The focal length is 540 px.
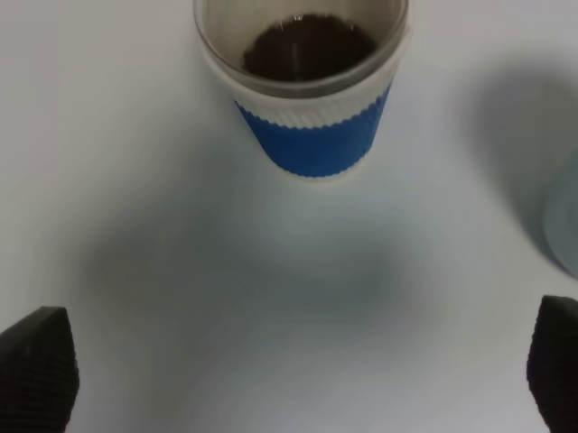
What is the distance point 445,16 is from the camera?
0.295 m

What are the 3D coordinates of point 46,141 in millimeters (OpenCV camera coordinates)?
(-128, -42, 292)

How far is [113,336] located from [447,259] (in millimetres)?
157

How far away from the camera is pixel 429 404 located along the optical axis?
0.228 m

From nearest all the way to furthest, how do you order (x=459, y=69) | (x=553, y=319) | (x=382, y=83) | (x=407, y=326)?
(x=553, y=319), (x=382, y=83), (x=407, y=326), (x=459, y=69)

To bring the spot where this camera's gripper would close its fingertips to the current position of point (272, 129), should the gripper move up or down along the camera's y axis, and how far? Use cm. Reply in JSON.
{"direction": "up", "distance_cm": 6.7}

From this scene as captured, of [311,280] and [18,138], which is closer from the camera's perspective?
[311,280]

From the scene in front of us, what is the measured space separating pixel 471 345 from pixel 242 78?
14.7 centimetres

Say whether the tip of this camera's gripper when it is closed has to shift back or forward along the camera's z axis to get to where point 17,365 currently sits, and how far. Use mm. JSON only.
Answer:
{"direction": "back", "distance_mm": 25}

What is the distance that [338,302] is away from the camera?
24.6 centimetres

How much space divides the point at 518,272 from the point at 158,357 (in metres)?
0.165

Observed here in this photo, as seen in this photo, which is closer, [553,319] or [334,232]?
[553,319]

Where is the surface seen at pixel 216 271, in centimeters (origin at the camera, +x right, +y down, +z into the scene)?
(-3.3, 2.4, 25.8)

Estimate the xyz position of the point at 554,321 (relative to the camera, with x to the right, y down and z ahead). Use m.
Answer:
(0.054, 0.021, 0.112)

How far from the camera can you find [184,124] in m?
0.288

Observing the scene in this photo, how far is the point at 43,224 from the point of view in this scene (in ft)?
0.903

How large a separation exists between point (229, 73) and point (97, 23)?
0.538 ft

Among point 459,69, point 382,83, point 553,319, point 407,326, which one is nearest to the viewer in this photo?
point 553,319

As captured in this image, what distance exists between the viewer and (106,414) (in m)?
0.239

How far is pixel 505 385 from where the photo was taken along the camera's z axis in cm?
22.8

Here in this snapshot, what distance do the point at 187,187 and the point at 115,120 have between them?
0.059 meters

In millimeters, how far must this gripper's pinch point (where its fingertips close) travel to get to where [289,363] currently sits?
124

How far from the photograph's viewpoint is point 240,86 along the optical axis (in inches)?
7.68

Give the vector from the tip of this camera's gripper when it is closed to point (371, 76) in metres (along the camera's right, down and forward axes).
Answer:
(0.025, -0.081, 0.072)

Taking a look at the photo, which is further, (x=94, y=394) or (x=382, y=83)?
(x=94, y=394)

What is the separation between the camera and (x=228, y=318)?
0.249 m

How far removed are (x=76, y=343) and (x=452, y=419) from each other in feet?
0.553
